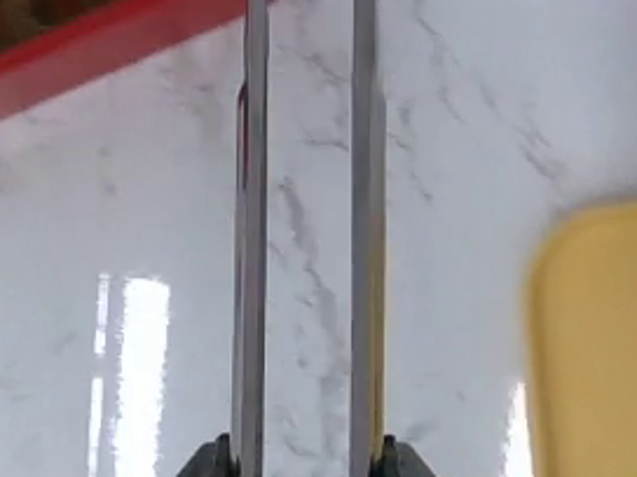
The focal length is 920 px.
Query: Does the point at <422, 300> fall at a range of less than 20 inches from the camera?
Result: Yes
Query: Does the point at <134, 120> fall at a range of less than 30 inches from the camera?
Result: Yes
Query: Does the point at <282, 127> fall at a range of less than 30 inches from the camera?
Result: Yes
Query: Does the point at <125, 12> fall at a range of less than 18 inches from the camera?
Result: Yes
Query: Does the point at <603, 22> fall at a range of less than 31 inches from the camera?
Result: Yes
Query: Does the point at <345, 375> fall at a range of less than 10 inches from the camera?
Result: No
